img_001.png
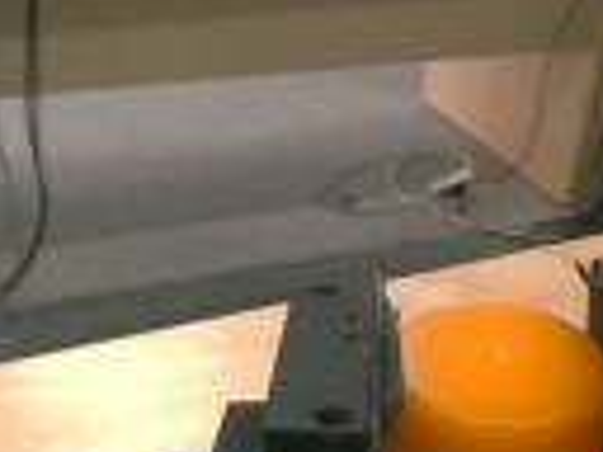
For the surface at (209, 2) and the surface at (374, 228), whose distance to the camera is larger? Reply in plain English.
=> Comparing the surface at (209, 2) with the surface at (374, 228), the object at greater depth is the surface at (374, 228).
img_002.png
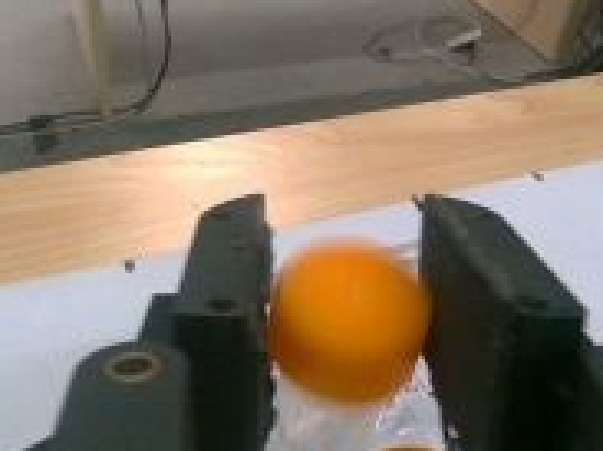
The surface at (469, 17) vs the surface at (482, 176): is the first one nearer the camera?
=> no
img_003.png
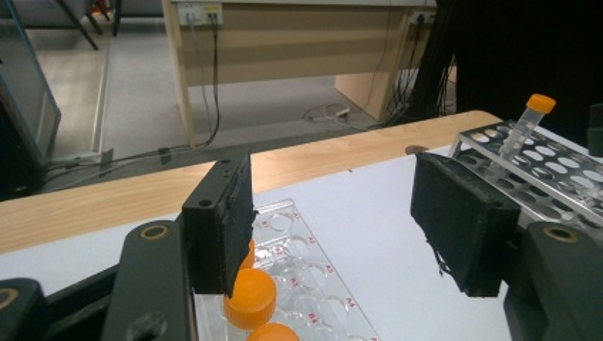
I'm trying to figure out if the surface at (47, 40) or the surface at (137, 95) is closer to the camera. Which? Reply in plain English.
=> Of the surface at (47, 40) and the surface at (137, 95), the shallower in depth is the surface at (137, 95).
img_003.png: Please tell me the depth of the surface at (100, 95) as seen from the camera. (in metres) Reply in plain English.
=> Looking through the camera, the surface at (100, 95) is about 2.01 meters away.
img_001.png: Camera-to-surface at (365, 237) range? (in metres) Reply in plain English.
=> Along the camera's viewing axis, the surface at (365, 237) is 1.88 meters out.
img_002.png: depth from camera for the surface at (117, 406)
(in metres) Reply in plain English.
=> The depth of the surface at (117, 406) is 0.06 meters.
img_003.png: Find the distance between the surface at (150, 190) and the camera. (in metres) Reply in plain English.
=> From where the picture was taken, the surface at (150, 190) is about 0.36 meters away.
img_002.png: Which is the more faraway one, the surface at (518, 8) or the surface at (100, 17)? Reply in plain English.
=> Between the surface at (518, 8) and the surface at (100, 17), the object deeper in the scene is the surface at (518, 8).
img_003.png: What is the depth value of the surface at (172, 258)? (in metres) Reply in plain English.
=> The depth of the surface at (172, 258) is 0.06 meters.
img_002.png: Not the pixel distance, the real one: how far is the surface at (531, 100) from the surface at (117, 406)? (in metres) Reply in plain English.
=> From the surface at (531, 100) to the surface at (117, 406) it is 0.43 meters.
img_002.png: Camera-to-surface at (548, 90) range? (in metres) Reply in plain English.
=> The surface at (548, 90) is at a depth of 0.46 meters.
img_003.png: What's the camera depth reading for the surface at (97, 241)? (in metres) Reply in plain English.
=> The z-distance from the camera to the surface at (97, 241) is 0.28 meters.
